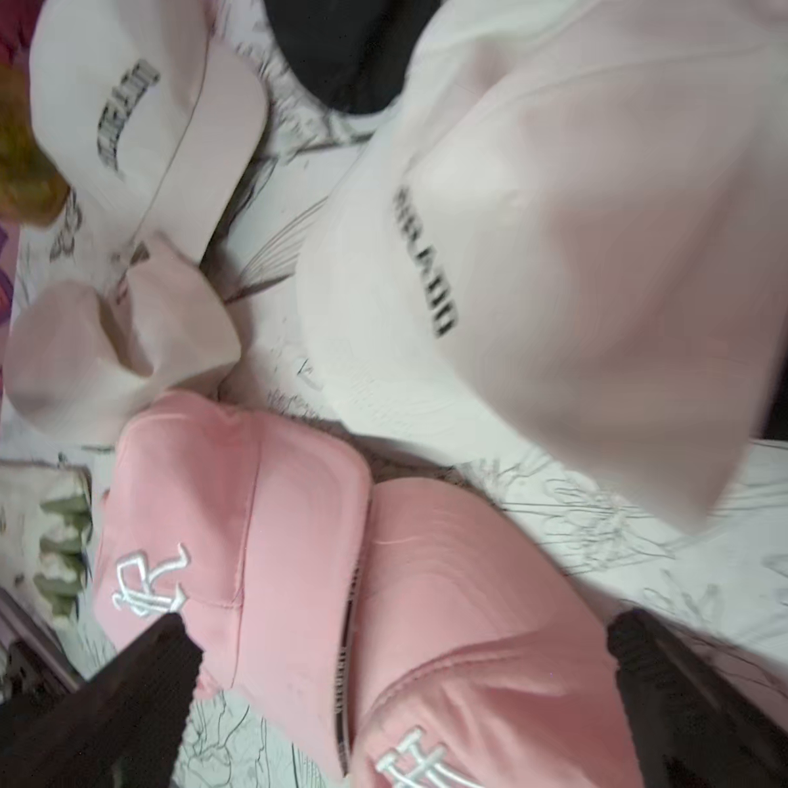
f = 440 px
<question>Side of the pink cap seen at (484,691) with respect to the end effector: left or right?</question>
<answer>right</answer>
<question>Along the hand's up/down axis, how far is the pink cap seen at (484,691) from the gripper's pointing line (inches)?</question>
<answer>down by 2.9 inches</answer>
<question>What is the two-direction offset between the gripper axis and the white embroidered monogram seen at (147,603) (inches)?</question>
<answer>left by 5.2 inches, down by 4.3 inches</answer>
